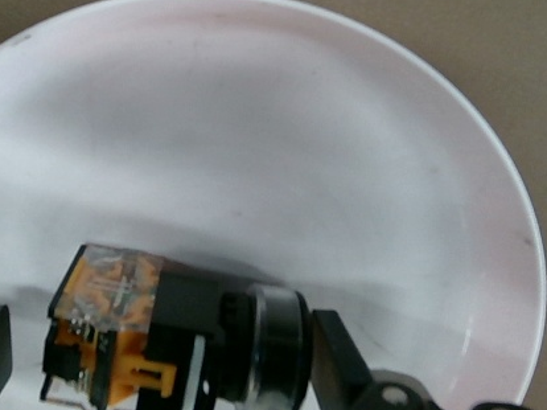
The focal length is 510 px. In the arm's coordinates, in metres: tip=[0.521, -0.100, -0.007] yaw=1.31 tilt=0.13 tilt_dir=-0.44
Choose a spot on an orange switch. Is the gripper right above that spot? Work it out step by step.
Orange switch: at (169, 341)
Where the gripper would land: (165, 322)
Error right in the picture ≈ 0.004 m
Error up in the picture ≈ 0.019 m, after correcting for the viewing angle (in raw pixels, the point is below the landing spot)
Picture right, in the arm's axes = (cos(yaw), sin(yaw)) = (cos(1.31), sin(1.31)) = (0.258, 0.966)
Picture up, in the arm's axes = (-sin(yaw), cos(yaw)) = (-0.966, 0.258)
Move = error right · picture right + error up · picture up = 0.004 · (0.258, 0.966) + 0.019 · (-0.966, 0.258) = (-0.017, 0.009) m
New position = tip + move = (0.521, -0.100) + (-0.017, 0.009) = (0.504, -0.091) m
Length of the move = √((-0.017)² + 0.009²) = 0.019 m
Lined up (within 0.02 m)? 0.019 < 0.02, so yes
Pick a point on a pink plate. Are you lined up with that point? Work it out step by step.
Pink plate: at (209, 146)
Where the gripper would land: (165, 322)
Error right in the picture ≈ 0.014 m
Error up in the picture ≈ 0.060 m
Picture right, in the arm's axes = (cos(yaw), sin(yaw)) = (cos(1.31), sin(1.31)) = (0.258, 0.966)
Picture up, in the arm's axes = (-sin(yaw), cos(yaw)) = (-0.966, 0.258)
Move = error right · picture right + error up · picture up = 0.014 · (0.258, 0.966) + 0.060 · (-0.966, 0.258) = (-0.054, 0.029) m
New position = tip + move = (0.521, -0.100) + (-0.054, 0.029) = (0.467, -0.071) m
Length of the move = √((-0.054)² + 0.029²) = 0.061 m
Lined up (within 0.02 m)? 0.061 ≥ 0.02, so no
